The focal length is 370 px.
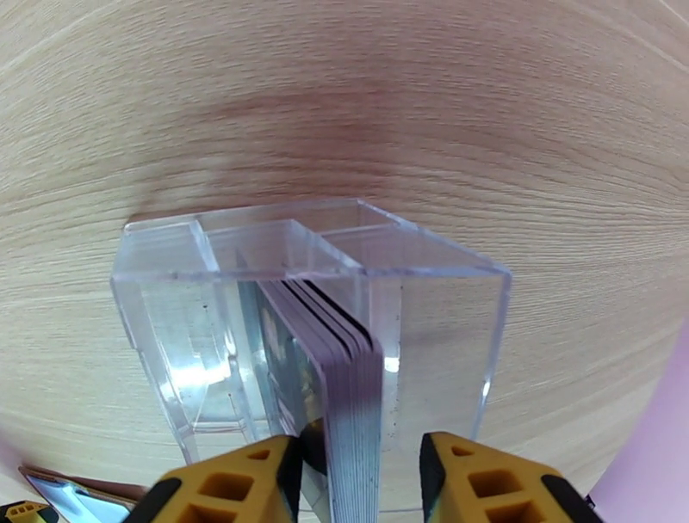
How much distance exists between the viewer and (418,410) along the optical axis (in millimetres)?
176

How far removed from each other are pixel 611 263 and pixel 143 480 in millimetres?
317

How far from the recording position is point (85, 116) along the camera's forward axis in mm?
97

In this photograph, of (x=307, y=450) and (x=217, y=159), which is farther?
(x=217, y=159)

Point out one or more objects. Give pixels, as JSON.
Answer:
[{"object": "credit cards", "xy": [344, 378]}, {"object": "clear plastic stand", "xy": [431, 293]}]

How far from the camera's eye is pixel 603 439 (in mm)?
253

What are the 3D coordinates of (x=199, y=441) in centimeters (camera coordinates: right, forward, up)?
(-8.2, 16.0, -9.0)

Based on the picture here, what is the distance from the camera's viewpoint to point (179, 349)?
138mm

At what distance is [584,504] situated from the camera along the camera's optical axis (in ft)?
0.160

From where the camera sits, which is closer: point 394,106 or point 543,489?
point 543,489

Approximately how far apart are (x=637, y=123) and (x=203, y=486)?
0.237m

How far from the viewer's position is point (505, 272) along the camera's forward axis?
0.149 meters

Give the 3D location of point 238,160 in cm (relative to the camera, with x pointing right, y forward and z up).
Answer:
(-4.0, 11.7, 3.8)

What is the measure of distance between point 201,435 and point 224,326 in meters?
0.071

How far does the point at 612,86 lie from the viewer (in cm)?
12.5

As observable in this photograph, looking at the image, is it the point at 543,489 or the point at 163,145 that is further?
the point at 163,145

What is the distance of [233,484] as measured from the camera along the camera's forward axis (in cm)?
7.0

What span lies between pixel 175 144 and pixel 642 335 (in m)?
0.308
